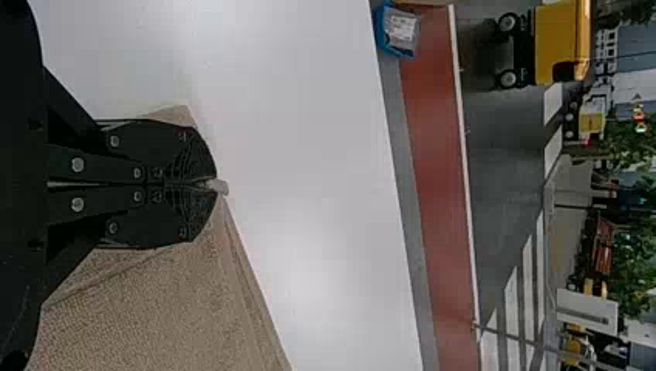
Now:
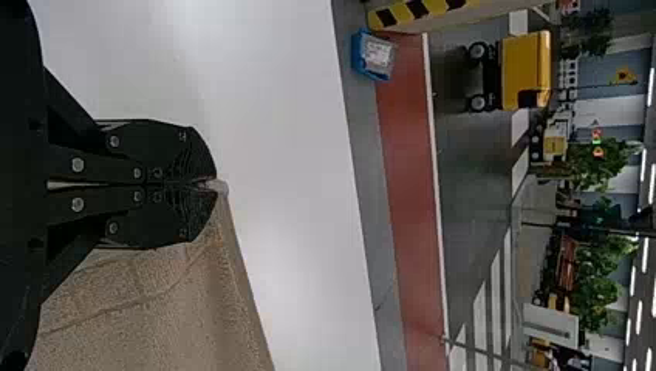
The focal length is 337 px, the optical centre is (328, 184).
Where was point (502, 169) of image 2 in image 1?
[534, 149]
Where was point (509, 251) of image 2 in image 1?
[542, 234]
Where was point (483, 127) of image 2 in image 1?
[512, 106]
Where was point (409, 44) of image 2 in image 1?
[434, 16]
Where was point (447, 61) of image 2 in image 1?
[475, 34]
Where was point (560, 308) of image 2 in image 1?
[597, 293]
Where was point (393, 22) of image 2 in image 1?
out of view
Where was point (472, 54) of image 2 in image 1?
[502, 27]
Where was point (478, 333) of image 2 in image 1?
[510, 318]
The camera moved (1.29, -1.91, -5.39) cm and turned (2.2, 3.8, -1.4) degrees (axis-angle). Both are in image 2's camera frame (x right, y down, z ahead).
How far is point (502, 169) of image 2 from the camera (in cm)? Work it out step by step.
In image 1: (534, 149)
Lens distortion: small
With the camera's turn undone = (534, 149) rotated by (-2.2, -3.8, 1.4) degrees = (505, 168)
Parallax in x = 505 - 502 = 3 px, too small to triangulate
Estimated depth ~ 539.1 cm
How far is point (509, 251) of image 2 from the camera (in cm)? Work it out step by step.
In image 1: (542, 234)
Lens distortion: small
With the camera's turn undone = (542, 234) rotated by (-2.2, -3.8, 1.4) degrees = (512, 250)
Parallax in x = 512 - 509 = 3 px, too small to triangulate
Estimated depth ~ 603.9 cm
